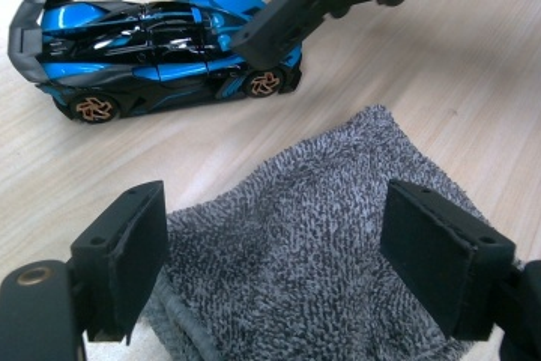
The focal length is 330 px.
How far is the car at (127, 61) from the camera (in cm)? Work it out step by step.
Actual span: about 14.1 cm
Edges: (12, 61), (299, 61)
Span in pixels = 299 - 12 = 287 px
Distance from the camera = focal length * actual span / span in pixels = 330 * 14.1 / 287 = 16.2 cm
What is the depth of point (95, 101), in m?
0.162
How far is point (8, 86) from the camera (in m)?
0.180
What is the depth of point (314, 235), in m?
0.122
